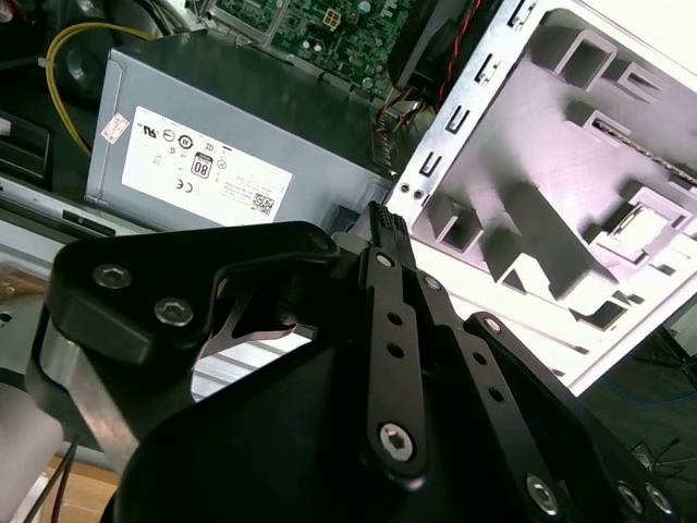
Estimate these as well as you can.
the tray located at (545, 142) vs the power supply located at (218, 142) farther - the tray
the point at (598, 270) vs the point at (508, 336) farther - the point at (598, 270)
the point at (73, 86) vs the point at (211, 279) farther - the point at (73, 86)
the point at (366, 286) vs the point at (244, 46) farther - the point at (244, 46)
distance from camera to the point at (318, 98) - 11.0 inches
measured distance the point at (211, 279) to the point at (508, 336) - 3.1 inches
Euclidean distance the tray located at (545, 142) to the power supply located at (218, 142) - 10.6 inches
